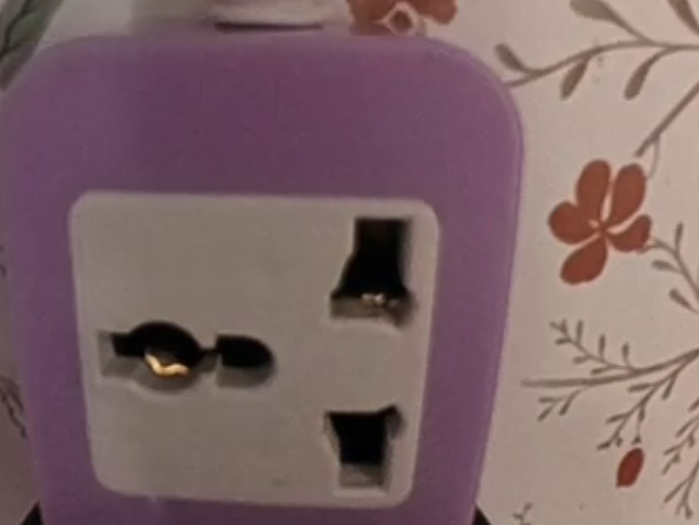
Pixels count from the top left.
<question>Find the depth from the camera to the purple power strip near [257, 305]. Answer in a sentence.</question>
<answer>In this image, the depth of the purple power strip near [257, 305] is roughly 6.6 centimeters.</answer>
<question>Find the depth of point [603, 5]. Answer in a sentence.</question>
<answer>In this image, the depth of point [603, 5] is roughly 9.7 centimeters.</answer>
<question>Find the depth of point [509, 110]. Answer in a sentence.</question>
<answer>In this image, the depth of point [509, 110] is roughly 6.2 centimeters.</answer>
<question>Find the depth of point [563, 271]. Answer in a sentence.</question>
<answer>In this image, the depth of point [563, 271] is roughly 11.0 centimeters.</answer>
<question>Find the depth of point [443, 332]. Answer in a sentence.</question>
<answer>In this image, the depth of point [443, 332] is roughly 6.9 centimeters.</answer>
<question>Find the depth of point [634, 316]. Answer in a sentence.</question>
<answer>In this image, the depth of point [634, 316] is roughly 11.5 centimeters.</answer>
